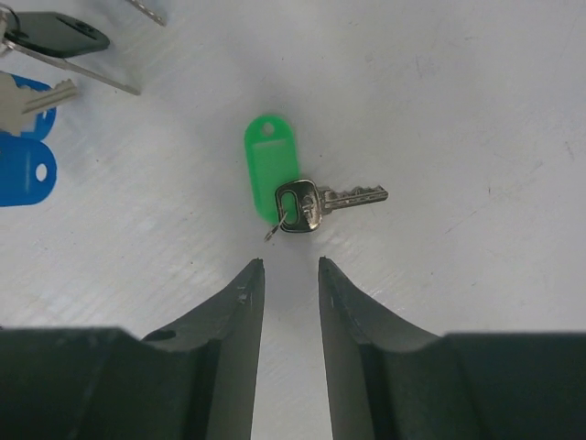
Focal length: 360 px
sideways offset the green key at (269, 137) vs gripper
left by 0.9 cm
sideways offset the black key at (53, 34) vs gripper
left by 8.2 cm
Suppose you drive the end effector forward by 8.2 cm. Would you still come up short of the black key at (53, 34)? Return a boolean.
false
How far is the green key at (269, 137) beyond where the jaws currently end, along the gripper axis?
4.7 cm
